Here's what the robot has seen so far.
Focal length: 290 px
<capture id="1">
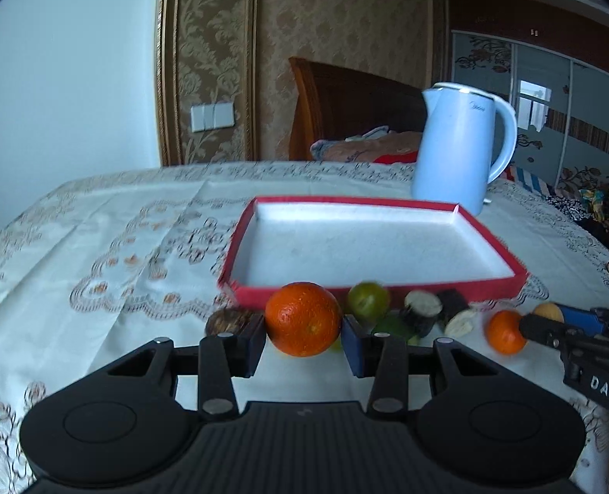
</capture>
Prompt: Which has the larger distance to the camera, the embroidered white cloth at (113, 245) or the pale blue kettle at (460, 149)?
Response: pale blue kettle

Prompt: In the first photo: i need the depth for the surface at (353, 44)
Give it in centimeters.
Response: 139.0

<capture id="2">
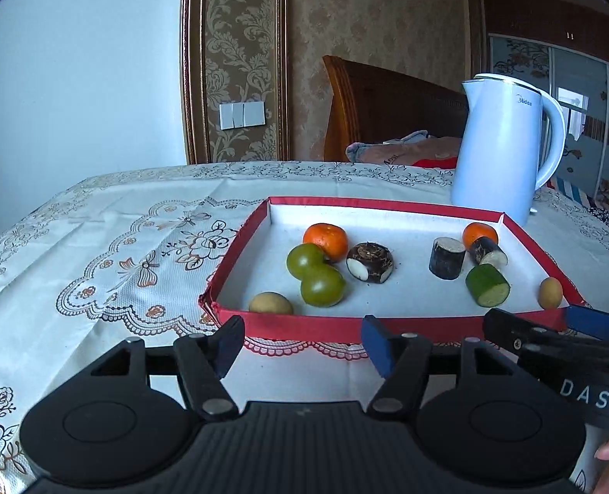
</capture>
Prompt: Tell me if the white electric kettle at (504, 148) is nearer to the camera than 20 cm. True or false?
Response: false

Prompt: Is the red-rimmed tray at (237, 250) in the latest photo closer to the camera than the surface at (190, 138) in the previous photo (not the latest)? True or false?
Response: true

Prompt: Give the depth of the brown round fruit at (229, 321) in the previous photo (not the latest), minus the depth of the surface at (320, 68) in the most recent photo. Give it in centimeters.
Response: -88.8

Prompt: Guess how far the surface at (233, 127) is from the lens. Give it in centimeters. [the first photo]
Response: 102.2

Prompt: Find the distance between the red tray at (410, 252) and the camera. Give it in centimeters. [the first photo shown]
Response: 34.2

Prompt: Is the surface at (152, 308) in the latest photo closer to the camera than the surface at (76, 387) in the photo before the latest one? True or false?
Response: false

